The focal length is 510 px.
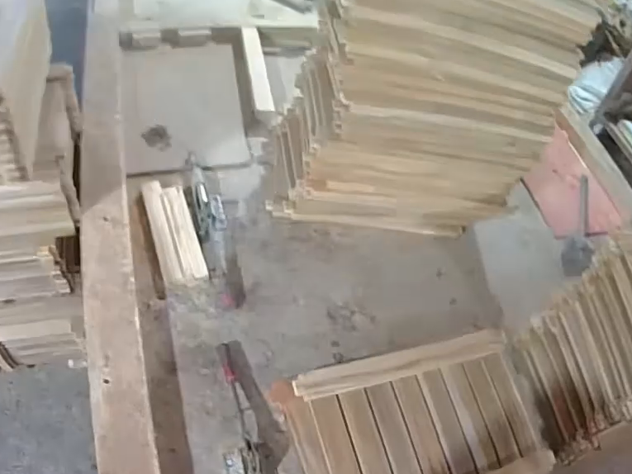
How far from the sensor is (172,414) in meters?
0.772

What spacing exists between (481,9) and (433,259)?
566mm

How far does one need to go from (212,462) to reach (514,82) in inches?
32.25

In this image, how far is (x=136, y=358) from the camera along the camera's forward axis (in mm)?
770

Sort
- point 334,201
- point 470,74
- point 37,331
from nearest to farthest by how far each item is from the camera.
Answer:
point 470,74 → point 334,201 → point 37,331

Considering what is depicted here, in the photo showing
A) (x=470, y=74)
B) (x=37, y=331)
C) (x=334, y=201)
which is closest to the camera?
(x=470, y=74)

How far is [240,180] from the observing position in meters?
1.104

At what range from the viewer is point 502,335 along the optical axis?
98.8cm

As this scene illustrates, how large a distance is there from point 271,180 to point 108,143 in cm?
37.2

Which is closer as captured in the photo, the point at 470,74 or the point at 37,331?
the point at 470,74

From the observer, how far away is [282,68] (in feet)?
4.802

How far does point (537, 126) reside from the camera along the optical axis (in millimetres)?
911

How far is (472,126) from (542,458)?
25.05 inches

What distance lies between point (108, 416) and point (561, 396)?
852 millimetres

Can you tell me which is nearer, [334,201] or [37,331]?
[334,201]

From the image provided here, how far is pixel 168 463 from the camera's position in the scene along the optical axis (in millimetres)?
721

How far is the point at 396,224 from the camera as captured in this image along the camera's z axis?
1.103 meters

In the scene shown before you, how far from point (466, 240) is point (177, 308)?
0.683m

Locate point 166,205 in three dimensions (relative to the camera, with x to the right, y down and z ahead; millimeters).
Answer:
(-298, -65, 993)

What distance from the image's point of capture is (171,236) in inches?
37.55

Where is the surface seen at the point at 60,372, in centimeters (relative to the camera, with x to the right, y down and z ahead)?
(-81.6, 42.8, 144.5)

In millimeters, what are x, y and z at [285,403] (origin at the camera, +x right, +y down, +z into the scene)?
(-47, 277, 815)
